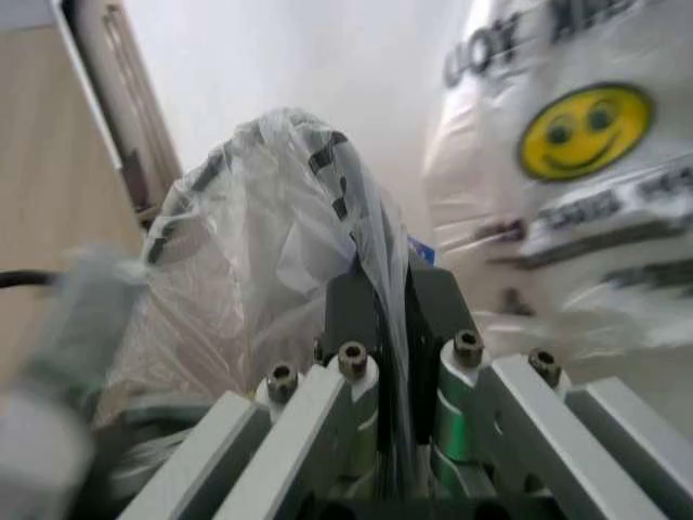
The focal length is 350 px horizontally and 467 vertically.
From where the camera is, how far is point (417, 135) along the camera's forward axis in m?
0.457

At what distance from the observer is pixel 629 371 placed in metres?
0.388

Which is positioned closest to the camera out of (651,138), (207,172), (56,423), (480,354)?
(480,354)

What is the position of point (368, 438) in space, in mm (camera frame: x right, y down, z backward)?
(6, 33, -88)

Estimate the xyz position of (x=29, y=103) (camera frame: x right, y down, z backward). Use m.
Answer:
(-1.334, -0.507, -1.478)

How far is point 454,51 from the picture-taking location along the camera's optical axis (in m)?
0.372

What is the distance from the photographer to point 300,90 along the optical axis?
552 millimetres

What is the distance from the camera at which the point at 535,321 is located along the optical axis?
0.380 m

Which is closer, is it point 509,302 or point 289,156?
point 289,156

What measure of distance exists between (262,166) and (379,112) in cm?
34.8

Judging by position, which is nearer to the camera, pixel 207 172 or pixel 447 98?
pixel 207 172

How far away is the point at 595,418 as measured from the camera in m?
0.071

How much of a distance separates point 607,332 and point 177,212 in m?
0.396

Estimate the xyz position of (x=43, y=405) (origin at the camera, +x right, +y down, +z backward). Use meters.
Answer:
(-0.107, 0.038, -0.124)

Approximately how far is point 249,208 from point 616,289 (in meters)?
0.357

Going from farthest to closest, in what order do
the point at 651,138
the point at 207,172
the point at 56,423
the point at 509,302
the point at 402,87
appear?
the point at 402,87 > the point at 509,302 > the point at 651,138 > the point at 207,172 > the point at 56,423

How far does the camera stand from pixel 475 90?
355mm

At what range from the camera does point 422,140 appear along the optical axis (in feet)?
1.492

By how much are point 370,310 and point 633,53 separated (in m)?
0.347

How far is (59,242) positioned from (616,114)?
1.969 m

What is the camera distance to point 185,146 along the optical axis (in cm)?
79.4

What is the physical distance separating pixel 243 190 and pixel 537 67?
1.001 ft

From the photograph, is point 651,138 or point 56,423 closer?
point 56,423
